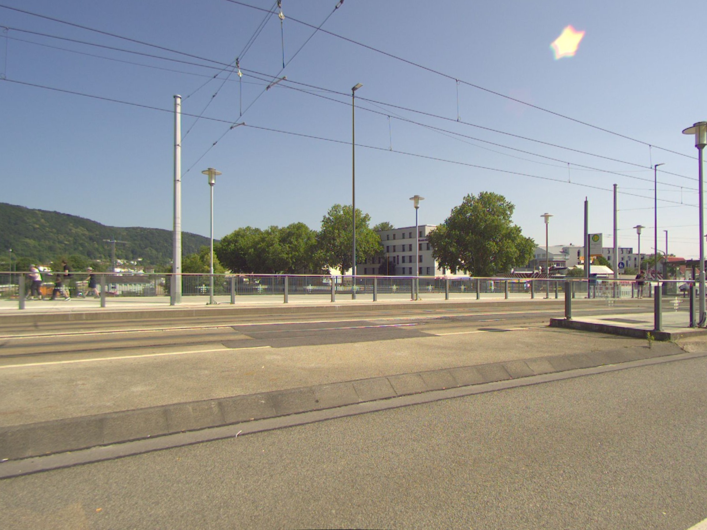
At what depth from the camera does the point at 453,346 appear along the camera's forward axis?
7.40m

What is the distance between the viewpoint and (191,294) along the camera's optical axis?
24.4 m

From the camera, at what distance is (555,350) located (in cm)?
730

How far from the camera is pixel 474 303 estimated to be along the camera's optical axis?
57.8 feet

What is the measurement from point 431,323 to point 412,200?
9.96 m

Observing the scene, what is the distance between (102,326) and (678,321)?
12834 millimetres

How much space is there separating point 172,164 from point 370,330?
16.0 metres

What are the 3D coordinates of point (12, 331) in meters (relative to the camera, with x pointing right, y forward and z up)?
(-6.31, 7.91, -1.18)

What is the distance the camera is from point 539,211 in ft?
79.0

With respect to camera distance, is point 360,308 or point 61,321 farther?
point 360,308

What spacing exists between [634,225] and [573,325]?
74.3 ft

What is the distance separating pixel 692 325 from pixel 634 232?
72.3ft

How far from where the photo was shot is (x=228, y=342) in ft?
24.3

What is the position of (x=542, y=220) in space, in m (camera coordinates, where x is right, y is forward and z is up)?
(10.40, 24.12, 2.33)

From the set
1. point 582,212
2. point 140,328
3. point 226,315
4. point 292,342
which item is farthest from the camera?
point 582,212

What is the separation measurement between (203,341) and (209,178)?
8.82 m

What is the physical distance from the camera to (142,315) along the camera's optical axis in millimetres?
11333

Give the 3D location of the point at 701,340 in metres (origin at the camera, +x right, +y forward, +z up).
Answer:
(7.24, 9.18, -1.52)

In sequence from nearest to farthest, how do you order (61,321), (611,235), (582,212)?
(61,321), (611,235), (582,212)

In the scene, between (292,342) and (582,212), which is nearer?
(292,342)

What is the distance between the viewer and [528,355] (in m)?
6.73

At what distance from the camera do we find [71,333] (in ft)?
25.7

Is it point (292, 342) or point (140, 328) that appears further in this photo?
point (140, 328)
